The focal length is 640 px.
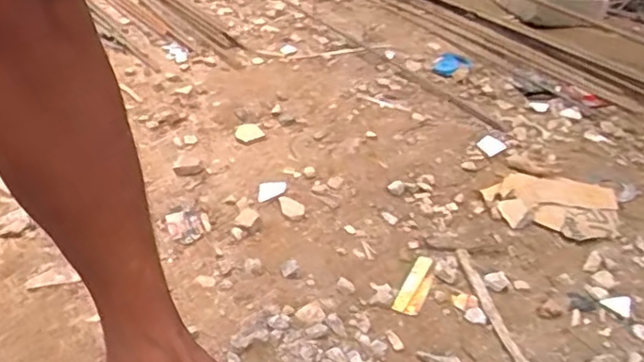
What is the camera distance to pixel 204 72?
1.290 m

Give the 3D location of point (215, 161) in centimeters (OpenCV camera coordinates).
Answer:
(-17.3, -3.1, 102.2)

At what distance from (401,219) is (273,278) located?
0.227 metres

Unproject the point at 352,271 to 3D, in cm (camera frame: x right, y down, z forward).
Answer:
(3.9, 12.0, 84.1)

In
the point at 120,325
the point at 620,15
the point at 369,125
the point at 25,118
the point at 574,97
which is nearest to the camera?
the point at 25,118

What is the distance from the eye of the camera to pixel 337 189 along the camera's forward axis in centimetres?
99.1

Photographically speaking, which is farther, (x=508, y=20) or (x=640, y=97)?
(x=508, y=20)

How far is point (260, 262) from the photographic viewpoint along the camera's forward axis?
83.3 centimetres

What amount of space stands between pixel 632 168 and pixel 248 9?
948mm

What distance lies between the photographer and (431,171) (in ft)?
3.441

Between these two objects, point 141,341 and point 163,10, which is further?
point 163,10

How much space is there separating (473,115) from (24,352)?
0.879 meters

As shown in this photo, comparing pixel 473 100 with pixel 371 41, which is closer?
pixel 473 100

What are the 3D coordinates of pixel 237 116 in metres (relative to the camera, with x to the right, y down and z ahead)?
(-0.152, -0.114, 1.131)

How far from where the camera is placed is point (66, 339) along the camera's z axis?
67.4 cm

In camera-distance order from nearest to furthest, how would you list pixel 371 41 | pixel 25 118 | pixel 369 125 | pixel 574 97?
1. pixel 25 118
2. pixel 369 125
3. pixel 574 97
4. pixel 371 41

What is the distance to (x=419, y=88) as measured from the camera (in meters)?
1.274

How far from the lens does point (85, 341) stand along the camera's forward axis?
26.78 inches

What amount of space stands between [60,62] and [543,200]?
749 mm

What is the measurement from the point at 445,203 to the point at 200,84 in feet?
1.770

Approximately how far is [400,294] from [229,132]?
442 mm

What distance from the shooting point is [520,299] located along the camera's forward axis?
0.825 meters

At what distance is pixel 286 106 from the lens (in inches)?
46.64
